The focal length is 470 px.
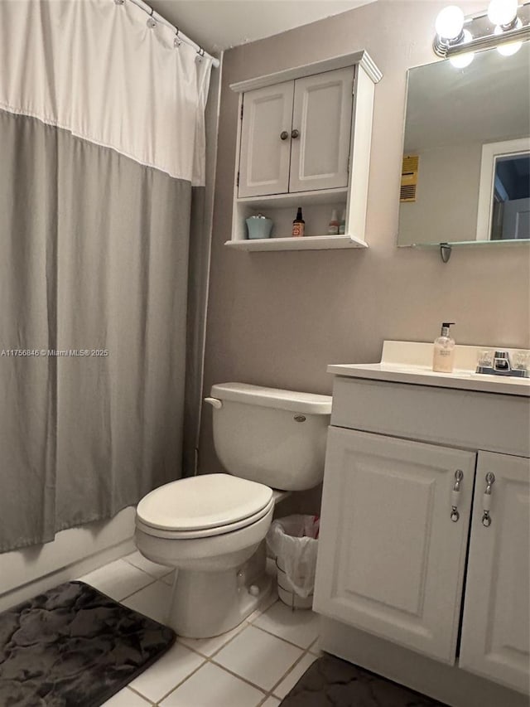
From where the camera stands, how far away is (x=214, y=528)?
1308mm

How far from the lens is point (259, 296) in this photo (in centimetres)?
202

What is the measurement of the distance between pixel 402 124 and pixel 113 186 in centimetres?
105

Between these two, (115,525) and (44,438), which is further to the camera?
(115,525)

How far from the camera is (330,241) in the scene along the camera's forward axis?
168cm

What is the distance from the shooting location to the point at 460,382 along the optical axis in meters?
1.13

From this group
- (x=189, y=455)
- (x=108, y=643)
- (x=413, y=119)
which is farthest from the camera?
(x=189, y=455)

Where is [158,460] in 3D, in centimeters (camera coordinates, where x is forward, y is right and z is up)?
(199, -45, -45)

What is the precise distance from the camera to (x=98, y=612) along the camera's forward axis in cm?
152

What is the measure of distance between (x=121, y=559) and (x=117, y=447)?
0.46m

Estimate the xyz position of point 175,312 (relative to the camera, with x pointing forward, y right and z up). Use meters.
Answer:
(2.03, -0.38, 0.17)

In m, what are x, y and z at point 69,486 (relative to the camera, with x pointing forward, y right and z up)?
(1.65, -0.68, -0.47)

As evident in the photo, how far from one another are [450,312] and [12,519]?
157 centimetres

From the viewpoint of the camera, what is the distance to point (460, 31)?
150 cm

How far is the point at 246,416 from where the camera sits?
1.75m

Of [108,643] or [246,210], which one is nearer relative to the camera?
[108,643]

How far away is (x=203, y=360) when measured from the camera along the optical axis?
7.17ft

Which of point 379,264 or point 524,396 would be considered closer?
point 524,396

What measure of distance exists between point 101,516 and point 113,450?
249 millimetres

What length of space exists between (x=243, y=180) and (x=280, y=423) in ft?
3.10

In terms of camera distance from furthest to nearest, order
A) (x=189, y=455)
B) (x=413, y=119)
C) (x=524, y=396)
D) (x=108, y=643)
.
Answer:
(x=189, y=455) → (x=413, y=119) → (x=108, y=643) → (x=524, y=396)

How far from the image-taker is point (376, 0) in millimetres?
1709

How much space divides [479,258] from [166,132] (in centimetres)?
128
